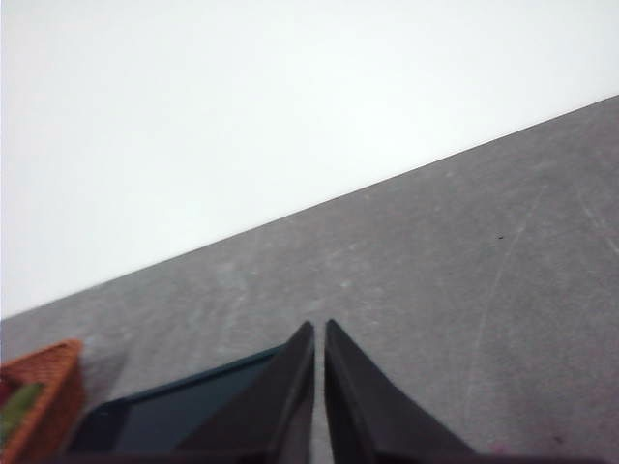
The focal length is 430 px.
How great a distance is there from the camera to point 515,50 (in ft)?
2.20

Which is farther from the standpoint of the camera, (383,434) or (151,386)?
(151,386)

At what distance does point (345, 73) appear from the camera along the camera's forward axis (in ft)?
2.23

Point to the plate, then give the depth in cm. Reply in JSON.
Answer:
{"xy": [160, 418], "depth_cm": 44.3}

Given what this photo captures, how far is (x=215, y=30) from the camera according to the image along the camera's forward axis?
0.65m

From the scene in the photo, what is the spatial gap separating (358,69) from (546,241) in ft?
1.26

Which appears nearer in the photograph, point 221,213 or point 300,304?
point 300,304

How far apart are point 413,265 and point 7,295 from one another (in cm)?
80.1

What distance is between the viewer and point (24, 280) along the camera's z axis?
841 mm

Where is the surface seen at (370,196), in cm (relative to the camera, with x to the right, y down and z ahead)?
(9.0, -5.7, 72.8)

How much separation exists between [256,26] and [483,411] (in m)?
0.58

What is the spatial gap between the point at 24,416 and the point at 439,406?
41.5cm

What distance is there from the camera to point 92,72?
671 millimetres

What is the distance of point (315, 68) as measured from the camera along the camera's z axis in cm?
67.5

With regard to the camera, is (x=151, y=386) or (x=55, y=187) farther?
(x=55, y=187)

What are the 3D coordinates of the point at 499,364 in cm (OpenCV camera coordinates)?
(14.6, 10.8, 35.2)

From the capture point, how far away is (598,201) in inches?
19.20

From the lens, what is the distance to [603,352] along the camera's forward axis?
327 mm
